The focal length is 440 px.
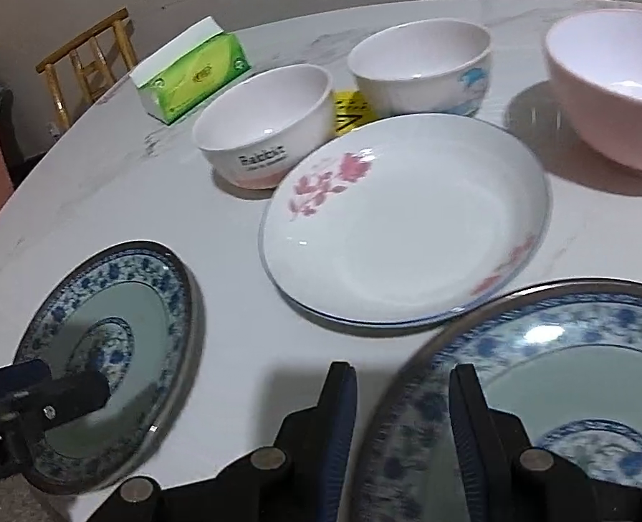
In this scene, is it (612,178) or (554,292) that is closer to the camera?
(554,292)

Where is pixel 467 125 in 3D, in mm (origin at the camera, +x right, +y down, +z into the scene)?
(96, -92, 275)

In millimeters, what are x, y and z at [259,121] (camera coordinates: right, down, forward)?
(-56, -119, 367)

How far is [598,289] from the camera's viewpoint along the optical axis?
175 mm

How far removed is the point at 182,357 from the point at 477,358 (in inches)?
6.22

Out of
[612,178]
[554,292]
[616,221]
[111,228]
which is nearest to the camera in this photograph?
[554,292]

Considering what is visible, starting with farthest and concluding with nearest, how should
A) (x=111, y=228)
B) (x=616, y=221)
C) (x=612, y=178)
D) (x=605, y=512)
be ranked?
1. (x=111, y=228)
2. (x=612, y=178)
3. (x=616, y=221)
4. (x=605, y=512)

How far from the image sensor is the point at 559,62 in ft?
0.653

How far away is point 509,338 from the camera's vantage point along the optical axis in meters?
0.186

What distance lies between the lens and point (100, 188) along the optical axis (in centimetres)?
47.5

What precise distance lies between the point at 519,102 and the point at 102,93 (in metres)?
1.542

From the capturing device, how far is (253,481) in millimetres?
73

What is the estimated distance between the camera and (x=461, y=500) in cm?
15.5

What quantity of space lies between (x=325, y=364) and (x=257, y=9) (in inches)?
50.91

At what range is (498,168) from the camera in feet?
0.842

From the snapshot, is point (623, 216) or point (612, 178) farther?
point (612, 178)

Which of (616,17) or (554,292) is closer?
(554,292)

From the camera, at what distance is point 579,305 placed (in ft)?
0.586

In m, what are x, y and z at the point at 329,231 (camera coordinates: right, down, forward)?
(0.005, -0.019, 0.284)

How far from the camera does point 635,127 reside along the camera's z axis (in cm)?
17.6

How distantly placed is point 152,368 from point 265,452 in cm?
20.5

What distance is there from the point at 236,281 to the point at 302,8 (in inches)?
45.11

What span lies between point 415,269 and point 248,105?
21.5cm
